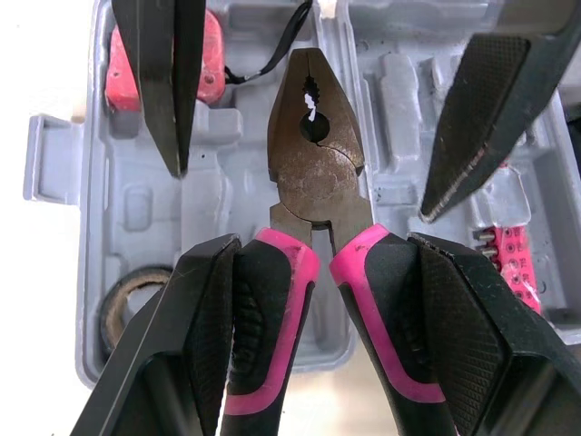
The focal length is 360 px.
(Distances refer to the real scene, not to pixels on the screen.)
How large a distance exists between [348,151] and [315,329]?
10.0 centimetres

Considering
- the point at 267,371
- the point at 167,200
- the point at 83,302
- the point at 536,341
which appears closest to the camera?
the point at 536,341

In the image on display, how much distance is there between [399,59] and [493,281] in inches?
6.48

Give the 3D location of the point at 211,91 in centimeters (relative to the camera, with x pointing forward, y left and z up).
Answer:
(17.9, 4.1, 6.3)

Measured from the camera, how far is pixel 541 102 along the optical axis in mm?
76

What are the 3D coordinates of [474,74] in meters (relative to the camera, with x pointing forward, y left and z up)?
(0.086, -0.044, 0.034)

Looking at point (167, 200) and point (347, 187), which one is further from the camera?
point (167, 200)

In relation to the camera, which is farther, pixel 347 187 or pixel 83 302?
pixel 83 302

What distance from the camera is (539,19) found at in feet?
0.228

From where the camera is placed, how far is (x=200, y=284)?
0.237 ft

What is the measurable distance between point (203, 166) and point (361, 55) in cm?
11.0

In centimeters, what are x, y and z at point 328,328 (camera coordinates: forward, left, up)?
(16.5, -1.7, -5.3)

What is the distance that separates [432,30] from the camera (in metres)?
0.213

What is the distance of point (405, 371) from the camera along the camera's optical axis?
0.239 ft

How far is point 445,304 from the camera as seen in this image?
0.078 metres

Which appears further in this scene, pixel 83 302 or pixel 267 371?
pixel 83 302

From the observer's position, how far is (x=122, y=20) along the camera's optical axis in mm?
73

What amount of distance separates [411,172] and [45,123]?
7.01 inches

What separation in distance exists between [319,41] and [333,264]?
0.150 m

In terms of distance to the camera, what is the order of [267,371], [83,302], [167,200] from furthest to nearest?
[167,200] → [83,302] → [267,371]

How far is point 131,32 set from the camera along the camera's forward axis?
7.3cm

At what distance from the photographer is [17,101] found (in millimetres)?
187

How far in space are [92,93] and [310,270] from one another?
0.152 metres
